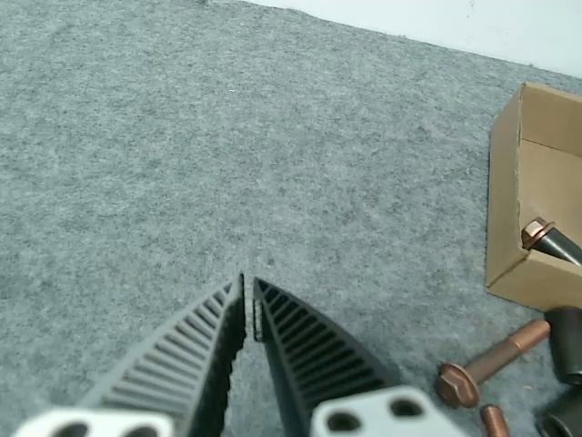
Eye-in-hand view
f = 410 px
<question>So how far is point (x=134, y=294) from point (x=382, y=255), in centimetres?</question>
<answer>Roughly 13.4 cm</answer>
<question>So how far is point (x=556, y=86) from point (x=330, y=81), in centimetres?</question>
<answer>Roughly 21.2 cm</answer>
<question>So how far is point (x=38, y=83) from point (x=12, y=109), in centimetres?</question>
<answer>Roughly 3.2 cm</answer>
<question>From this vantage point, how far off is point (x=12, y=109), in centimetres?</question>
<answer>Roughly 27.7 cm</answer>
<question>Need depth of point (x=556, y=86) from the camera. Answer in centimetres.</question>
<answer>Roughly 37.2 cm</answer>
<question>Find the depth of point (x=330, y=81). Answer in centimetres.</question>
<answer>Roughly 33.6 cm</answer>
